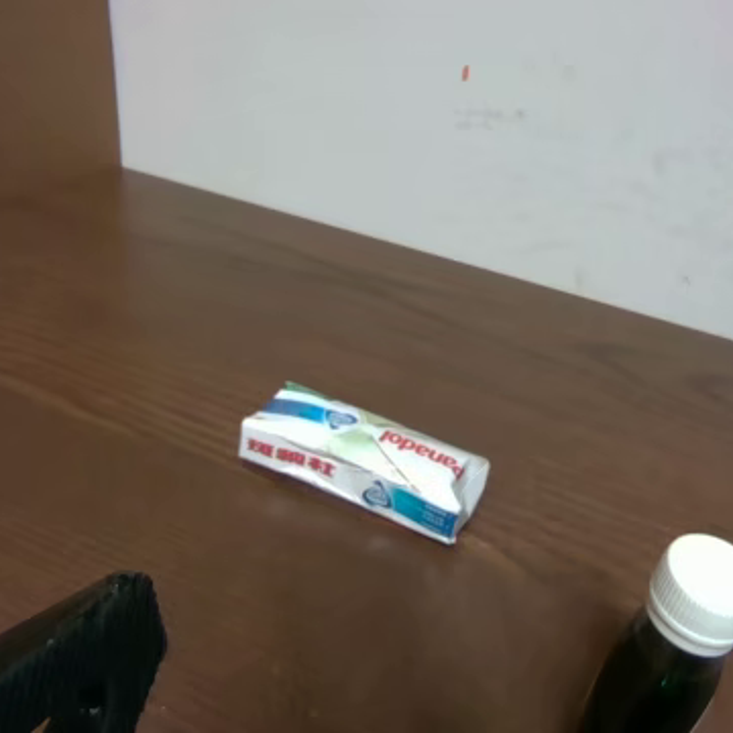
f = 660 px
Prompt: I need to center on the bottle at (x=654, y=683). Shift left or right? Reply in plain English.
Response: Should be right.

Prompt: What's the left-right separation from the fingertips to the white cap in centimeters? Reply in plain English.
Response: It comes to 7 centimetres right.

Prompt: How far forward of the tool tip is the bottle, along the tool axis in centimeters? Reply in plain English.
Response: 6 centimetres more.

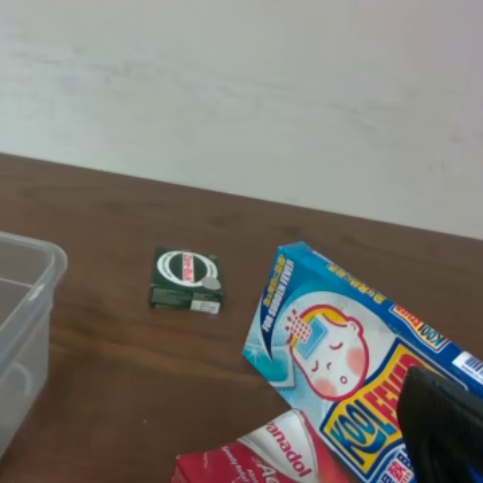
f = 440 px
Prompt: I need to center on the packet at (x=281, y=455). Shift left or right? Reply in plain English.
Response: Should be right.

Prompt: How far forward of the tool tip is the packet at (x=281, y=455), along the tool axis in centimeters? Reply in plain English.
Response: 9 centimetres more.

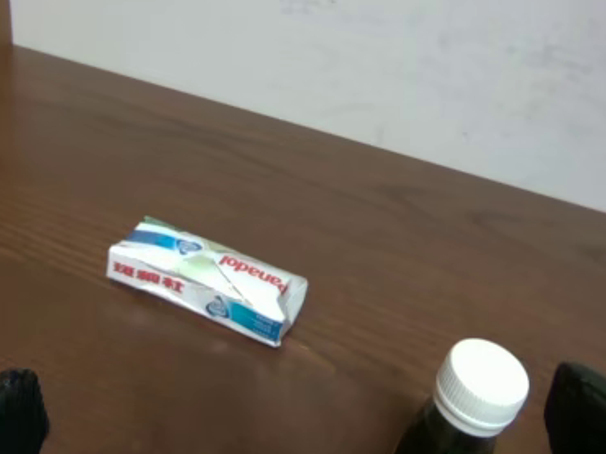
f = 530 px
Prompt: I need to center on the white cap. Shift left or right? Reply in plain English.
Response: Should be right.

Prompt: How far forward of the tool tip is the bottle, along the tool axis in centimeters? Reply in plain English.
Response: 6 centimetres more.

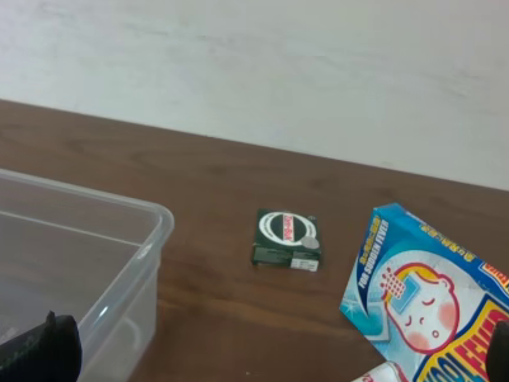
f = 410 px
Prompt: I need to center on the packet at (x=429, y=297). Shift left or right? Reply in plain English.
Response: Should be right.

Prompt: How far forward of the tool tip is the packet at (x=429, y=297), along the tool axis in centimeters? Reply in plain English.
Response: 15 centimetres more.

